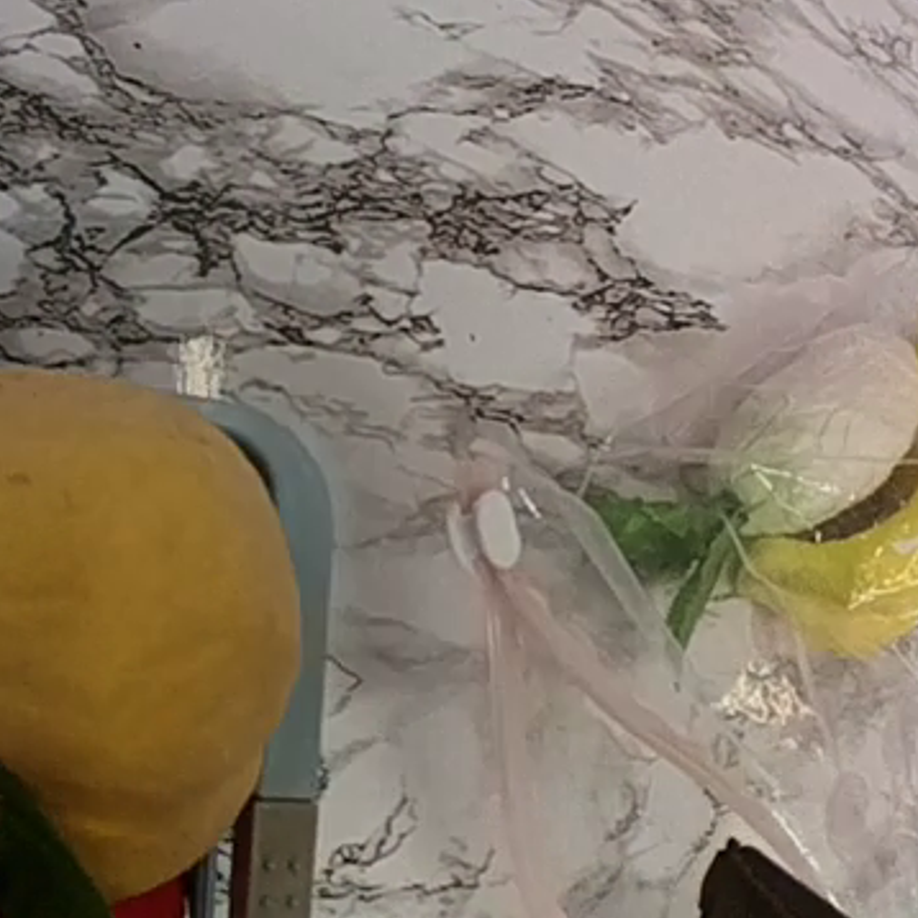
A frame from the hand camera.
Suppose the pale vegetable at [819, 434] leans over sideways onto the green leaf at [50, 906]. Which side of the pale vegetable at [819, 434] should be propped, right or left, camera's view? Left.
With the least rotation, the arm should get the banana at [852, 593] off the edge of the image. Should the camera yaw right or left? Left.
Relative to the pale vegetable at [819, 434], does the gripper go toward or away from it when sliding slightly left in the camera's view? Away from.
For a time-of-flight sensor at the lens, would the green leaf at [50, 906] or the pale vegetable at [819, 434] return its echo later? Answer the green leaf at [50, 906] or the pale vegetable at [819, 434]. The pale vegetable.
To switch this shot from landscape to portrait, suppose you rotate it a quarter turn to the right, clockwise. Would the banana at [852, 593] then sit above or below the green leaf at [50, 906]? Below.
Is `depth(the green leaf at [50, 906]) - depth(the pale vegetable at [819, 434])` positive or negative? Negative.
